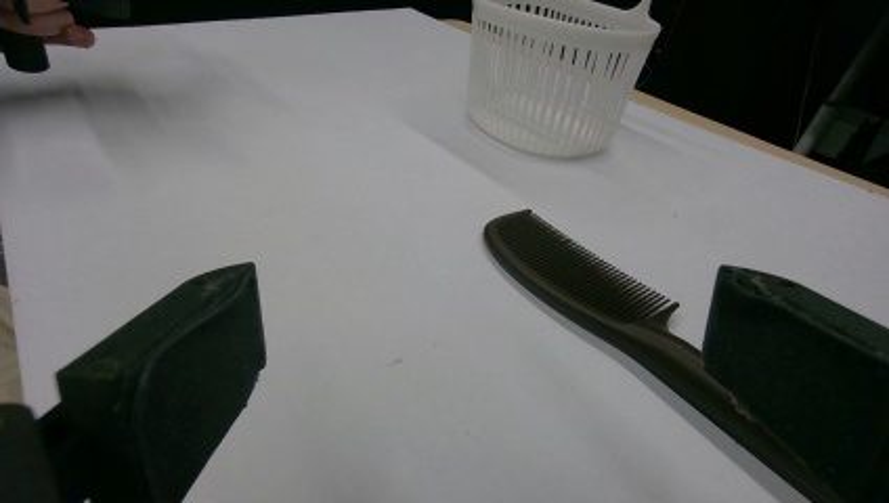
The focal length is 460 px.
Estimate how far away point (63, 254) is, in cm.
22.2
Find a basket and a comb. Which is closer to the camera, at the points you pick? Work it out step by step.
Basket: at (560, 49), depth ≈ 29.2 cm
Comb: at (573, 279), depth ≈ 23.2 cm
Depths: 23.2 < 29.2
Answer: comb
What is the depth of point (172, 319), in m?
0.064
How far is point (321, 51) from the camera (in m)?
0.496
